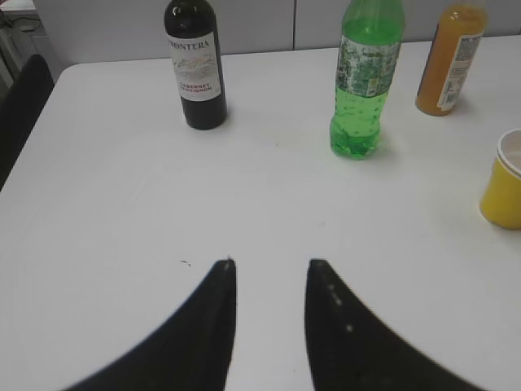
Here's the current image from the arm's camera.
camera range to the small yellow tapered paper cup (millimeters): 397
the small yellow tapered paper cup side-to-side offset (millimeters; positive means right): 233
